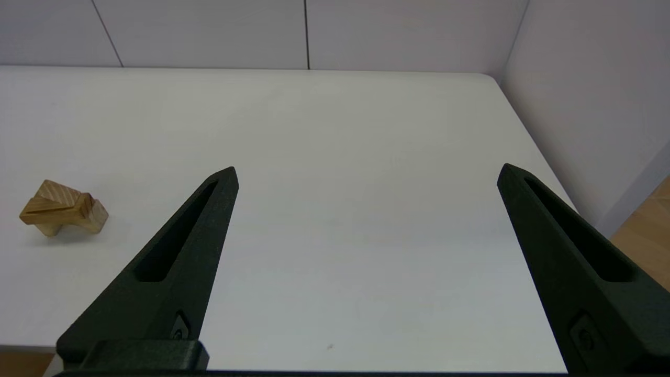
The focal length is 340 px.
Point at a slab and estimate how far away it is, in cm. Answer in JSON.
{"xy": [79, 209], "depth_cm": 37.6}
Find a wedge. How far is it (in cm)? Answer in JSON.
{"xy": [53, 192], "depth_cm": 38.1}
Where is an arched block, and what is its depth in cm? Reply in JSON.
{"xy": [50, 228], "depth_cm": 38.5}
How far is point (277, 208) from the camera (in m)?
0.41
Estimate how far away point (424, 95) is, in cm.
62.2
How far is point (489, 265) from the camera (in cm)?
36.1
